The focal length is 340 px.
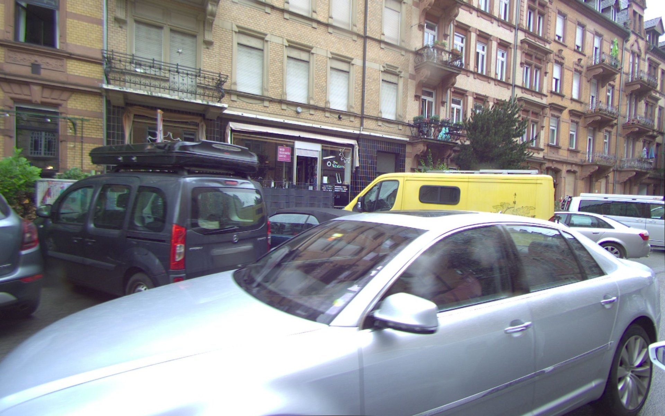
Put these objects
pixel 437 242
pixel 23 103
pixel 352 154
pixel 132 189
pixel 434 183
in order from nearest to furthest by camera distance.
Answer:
1. pixel 437 242
2. pixel 132 189
3. pixel 434 183
4. pixel 23 103
5. pixel 352 154

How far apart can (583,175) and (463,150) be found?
18477 mm

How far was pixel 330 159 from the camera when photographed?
64.3 ft

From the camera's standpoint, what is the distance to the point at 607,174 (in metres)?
29.8

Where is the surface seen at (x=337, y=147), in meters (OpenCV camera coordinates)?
(0.11, -2.81, 15.91)

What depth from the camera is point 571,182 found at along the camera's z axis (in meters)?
26.8

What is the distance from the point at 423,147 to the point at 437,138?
0.85m

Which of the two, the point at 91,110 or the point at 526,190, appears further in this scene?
the point at 91,110

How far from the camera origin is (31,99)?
10384 mm

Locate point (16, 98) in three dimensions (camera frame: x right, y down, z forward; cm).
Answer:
(-959, -324, 1025)

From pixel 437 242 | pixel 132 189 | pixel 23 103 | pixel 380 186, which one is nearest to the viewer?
pixel 437 242

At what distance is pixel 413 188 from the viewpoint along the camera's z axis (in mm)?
7209

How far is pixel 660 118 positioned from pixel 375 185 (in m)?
43.1

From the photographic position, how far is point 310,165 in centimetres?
1601

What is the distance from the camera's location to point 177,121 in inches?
486

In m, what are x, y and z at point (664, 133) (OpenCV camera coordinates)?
(34.09, -7.66, 35.26)

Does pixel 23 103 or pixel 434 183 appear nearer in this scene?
pixel 434 183

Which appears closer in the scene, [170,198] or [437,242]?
[437,242]

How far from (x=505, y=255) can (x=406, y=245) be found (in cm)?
64

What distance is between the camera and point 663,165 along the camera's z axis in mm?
32554

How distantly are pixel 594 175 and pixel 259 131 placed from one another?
1117 inches

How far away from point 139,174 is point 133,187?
0.55ft

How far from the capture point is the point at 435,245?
1.94 m
